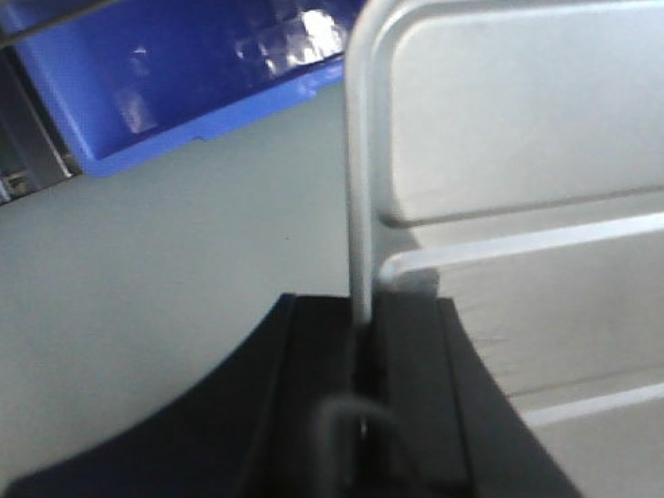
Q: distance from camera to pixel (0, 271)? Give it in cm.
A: Estimated at 93.7 cm.
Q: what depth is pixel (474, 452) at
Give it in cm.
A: 7.4 cm.
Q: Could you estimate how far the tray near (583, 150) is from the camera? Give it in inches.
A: 5.5 in from the camera.
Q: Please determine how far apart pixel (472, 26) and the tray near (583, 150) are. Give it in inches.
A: My estimate is 1.5 in.
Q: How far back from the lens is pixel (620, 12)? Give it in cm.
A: Somewhere near 12.8 cm.
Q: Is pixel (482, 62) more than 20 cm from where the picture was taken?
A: no
